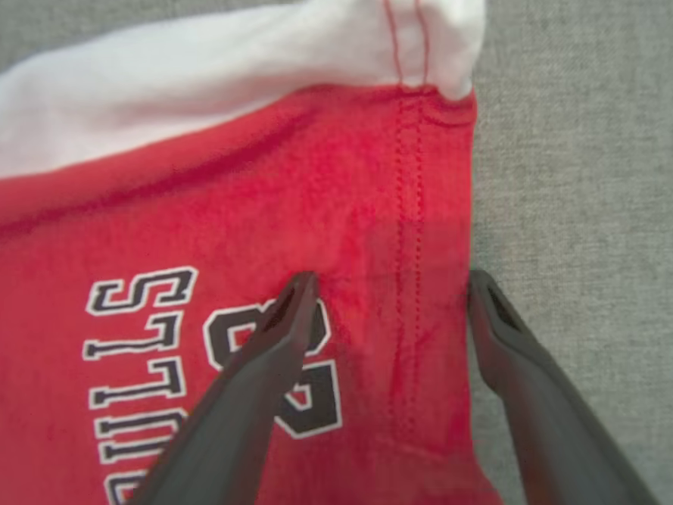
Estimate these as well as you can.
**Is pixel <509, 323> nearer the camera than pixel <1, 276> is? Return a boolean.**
true

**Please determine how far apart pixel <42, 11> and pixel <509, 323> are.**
153 millimetres

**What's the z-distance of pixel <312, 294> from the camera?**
94 millimetres

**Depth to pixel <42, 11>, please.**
111 millimetres

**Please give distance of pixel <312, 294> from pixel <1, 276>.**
85 millimetres

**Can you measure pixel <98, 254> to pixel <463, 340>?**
98 millimetres

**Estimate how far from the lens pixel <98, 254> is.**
103 millimetres

